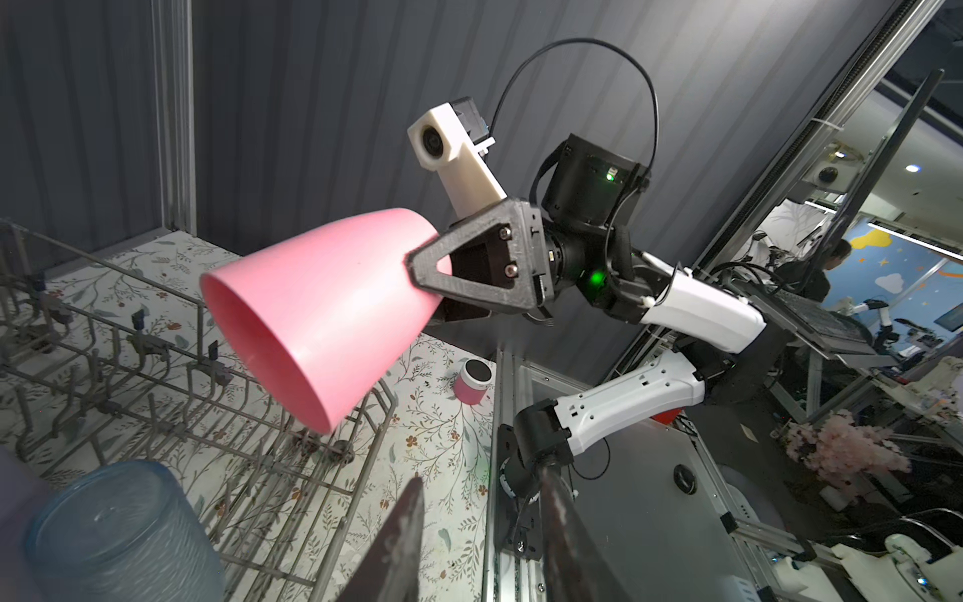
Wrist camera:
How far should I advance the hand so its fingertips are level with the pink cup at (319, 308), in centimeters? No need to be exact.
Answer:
About 6cm.
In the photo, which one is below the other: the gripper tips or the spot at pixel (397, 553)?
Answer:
The spot at pixel (397, 553).
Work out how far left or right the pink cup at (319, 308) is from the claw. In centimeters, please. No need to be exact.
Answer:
Left by 6cm.
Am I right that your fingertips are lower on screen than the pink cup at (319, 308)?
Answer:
Yes.
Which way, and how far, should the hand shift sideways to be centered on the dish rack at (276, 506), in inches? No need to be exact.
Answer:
Left by 9in.
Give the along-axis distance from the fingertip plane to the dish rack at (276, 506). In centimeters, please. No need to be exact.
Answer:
About 19cm.
